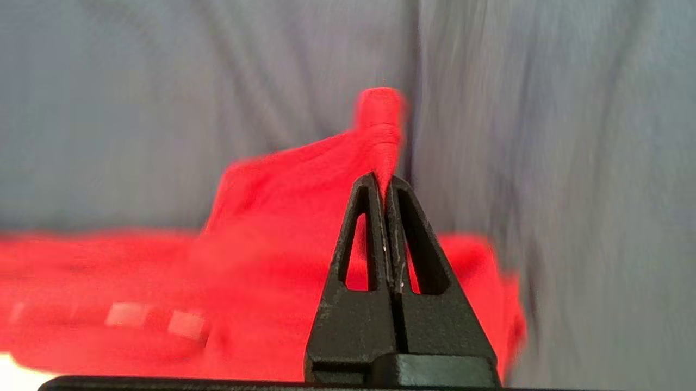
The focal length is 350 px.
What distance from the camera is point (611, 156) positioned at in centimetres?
19.9

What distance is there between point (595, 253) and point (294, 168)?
0.182 meters

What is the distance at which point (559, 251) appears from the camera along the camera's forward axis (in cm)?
20.3

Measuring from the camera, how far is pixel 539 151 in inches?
8.26

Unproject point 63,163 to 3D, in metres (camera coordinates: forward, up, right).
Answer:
(0.279, 0.027, -0.230)

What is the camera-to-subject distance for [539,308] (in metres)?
0.205

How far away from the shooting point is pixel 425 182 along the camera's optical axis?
22.4 cm

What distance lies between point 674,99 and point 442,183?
133 mm

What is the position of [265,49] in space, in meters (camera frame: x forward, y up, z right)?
(0.244, 0.103, -0.059)

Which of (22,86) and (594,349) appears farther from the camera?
(22,86)

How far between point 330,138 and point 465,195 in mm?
91

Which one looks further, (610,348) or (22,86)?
(22,86)

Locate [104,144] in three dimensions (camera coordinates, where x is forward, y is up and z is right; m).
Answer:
(0.270, 0.041, -0.190)

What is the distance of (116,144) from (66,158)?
0.164 ft

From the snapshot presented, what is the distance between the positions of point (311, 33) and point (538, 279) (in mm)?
214

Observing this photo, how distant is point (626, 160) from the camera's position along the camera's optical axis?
7.75 inches

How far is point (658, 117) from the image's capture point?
0.194m

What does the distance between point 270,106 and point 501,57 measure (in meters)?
0.153

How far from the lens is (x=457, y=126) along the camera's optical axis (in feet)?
0.727

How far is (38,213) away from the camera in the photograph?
284 mm
